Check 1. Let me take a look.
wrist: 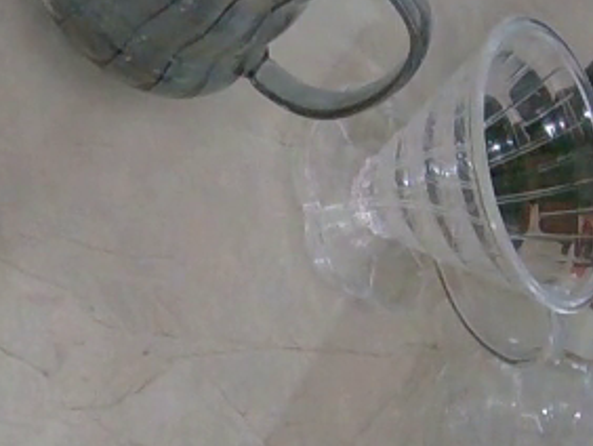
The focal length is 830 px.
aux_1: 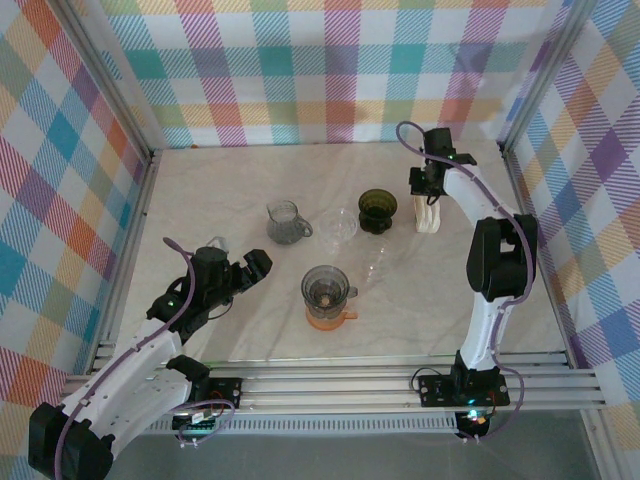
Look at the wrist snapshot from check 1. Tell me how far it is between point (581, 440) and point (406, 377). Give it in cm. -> approx. 16.9 cm
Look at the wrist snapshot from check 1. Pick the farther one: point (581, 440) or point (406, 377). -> point (581, 440)
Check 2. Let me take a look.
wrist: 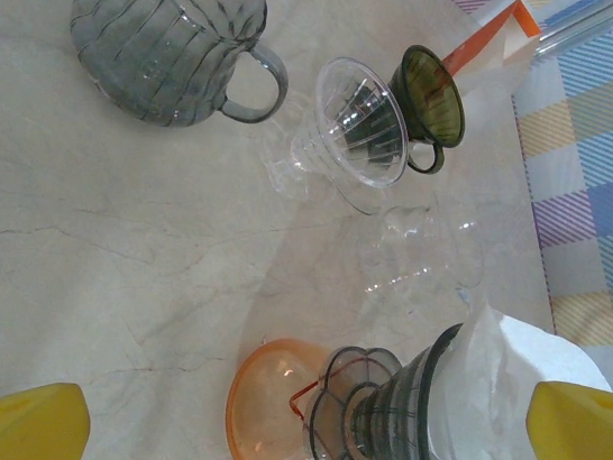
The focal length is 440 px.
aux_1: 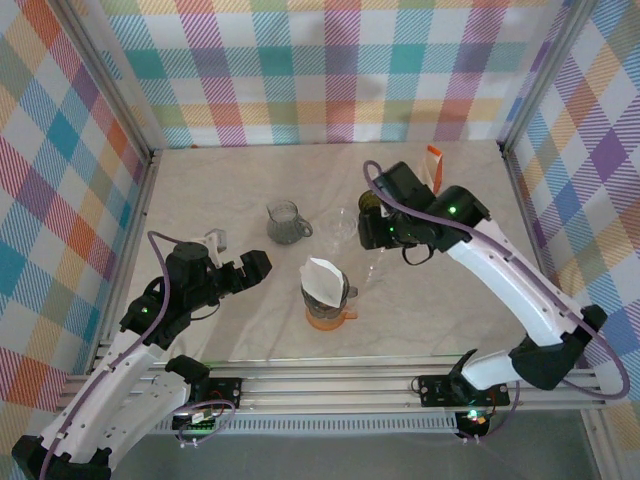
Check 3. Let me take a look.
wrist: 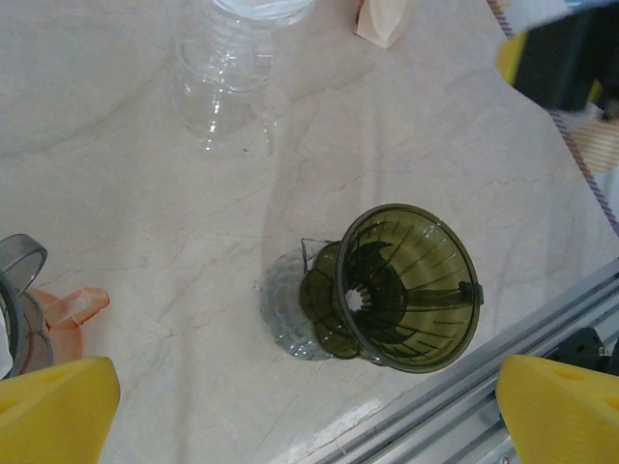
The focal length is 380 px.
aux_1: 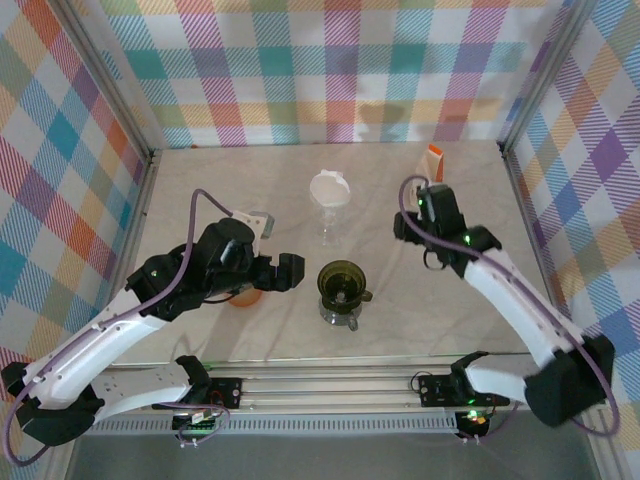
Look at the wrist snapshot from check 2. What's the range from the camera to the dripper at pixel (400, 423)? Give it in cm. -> approx. 19.8 cm
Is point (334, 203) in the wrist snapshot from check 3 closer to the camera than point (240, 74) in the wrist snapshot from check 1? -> no
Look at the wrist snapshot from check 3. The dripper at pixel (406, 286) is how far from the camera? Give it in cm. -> approx. 29.1 cm
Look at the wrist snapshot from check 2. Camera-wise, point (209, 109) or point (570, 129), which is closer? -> point (209, 109)
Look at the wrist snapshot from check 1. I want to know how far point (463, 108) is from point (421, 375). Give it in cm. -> approx. 14.2 cm
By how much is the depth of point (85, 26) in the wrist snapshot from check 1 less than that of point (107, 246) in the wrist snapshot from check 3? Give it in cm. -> 10.0 cm
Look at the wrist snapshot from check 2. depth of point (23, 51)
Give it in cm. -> approx. 26.3 cm
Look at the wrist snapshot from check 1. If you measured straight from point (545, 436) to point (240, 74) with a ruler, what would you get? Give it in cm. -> approx. 28.1 cm
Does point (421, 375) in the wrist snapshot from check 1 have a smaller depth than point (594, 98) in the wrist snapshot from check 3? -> no
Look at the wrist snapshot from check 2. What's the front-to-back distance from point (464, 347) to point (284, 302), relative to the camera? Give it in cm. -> approx. 17.6 cm
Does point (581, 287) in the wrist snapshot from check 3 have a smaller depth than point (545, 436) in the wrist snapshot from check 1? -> no
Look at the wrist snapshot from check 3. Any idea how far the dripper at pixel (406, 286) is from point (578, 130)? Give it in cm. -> approx. 58.9 cm
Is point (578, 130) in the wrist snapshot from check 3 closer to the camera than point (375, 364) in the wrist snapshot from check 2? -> no
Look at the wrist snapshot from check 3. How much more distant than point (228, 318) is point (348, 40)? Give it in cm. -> approx. 16.7 cm
